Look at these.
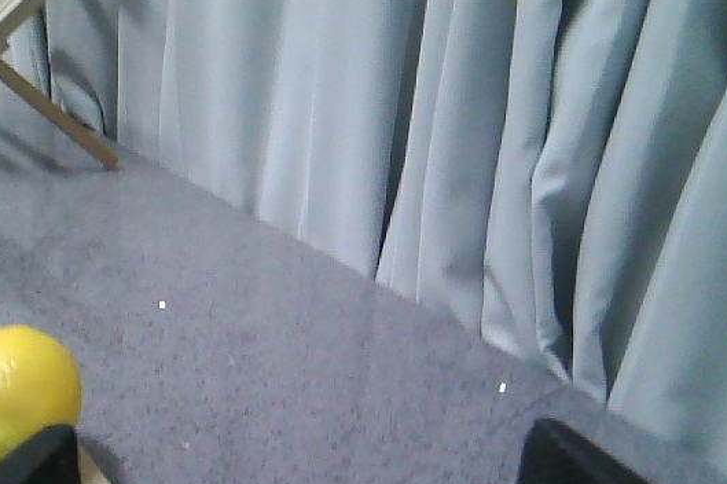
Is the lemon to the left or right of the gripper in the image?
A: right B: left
B
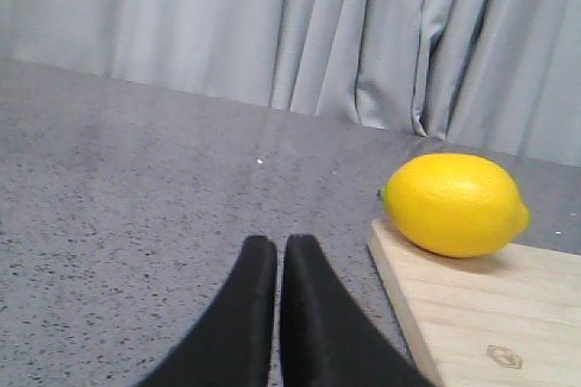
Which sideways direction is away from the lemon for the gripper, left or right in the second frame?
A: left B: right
A
